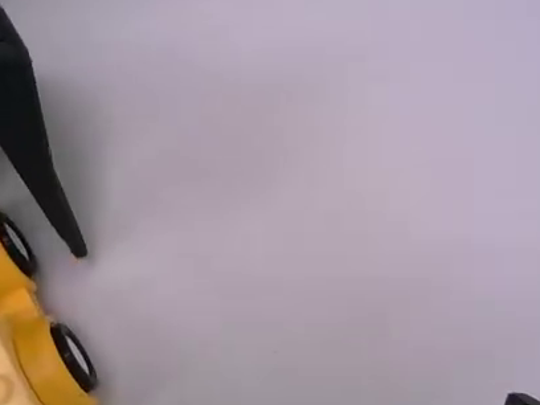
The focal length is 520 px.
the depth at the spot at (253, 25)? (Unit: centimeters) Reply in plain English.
The camera is separated from the spot at (253, 25) by 24.3 centimeters.
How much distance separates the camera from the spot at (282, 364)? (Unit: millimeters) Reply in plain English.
From the viewpoint of this photo, the spot at (282, 364) is 199 millimeters away.
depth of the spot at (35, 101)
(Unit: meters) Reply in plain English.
Along the camera's viewing axis, the spot at (35, 101) is 0.157 meters out.
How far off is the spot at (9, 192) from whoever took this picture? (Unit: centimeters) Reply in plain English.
Measured from the camera, the spot at (9, 192) is 20.6 centimeters away.
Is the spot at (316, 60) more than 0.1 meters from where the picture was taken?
yes
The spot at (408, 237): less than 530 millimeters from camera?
yes
